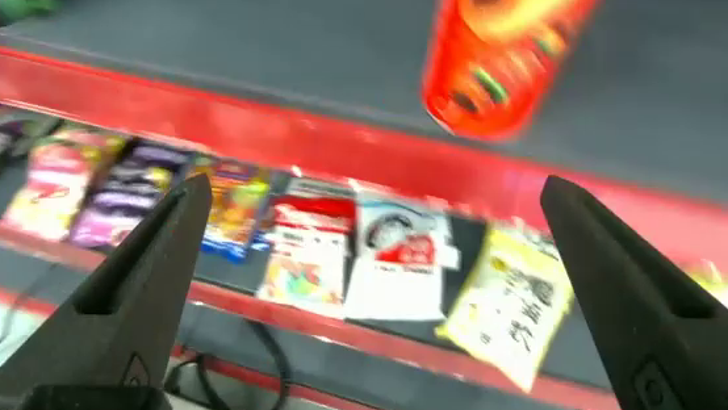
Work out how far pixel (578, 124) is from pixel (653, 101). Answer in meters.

0.056 m.

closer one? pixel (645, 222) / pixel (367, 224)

Pixel (645, 222).

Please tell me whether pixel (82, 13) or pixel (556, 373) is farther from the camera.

Pixel (556, 373).

